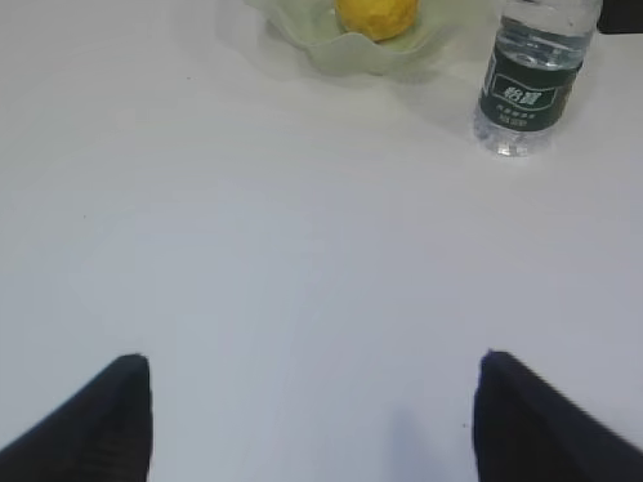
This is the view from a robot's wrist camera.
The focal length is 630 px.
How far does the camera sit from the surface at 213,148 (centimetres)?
47.3 cm

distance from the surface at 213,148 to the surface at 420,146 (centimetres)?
15.7 cm

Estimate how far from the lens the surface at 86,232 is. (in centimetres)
42.1 cm

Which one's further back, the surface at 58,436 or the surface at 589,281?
the surface at 589,281

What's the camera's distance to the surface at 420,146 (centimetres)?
48.1 cm

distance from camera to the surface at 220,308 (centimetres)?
38.9 cm

